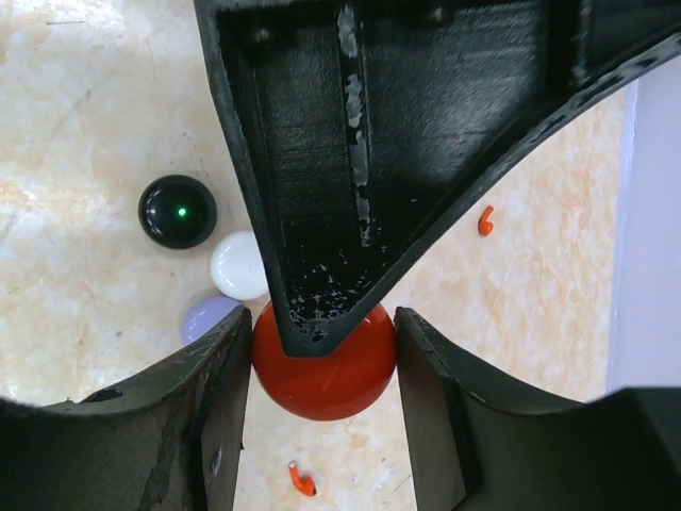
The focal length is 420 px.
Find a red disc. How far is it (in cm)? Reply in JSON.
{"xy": [332, 388], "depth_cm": 13.2}
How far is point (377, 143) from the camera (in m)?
0.081
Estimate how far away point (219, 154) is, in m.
0.296
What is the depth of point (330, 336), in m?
0.103
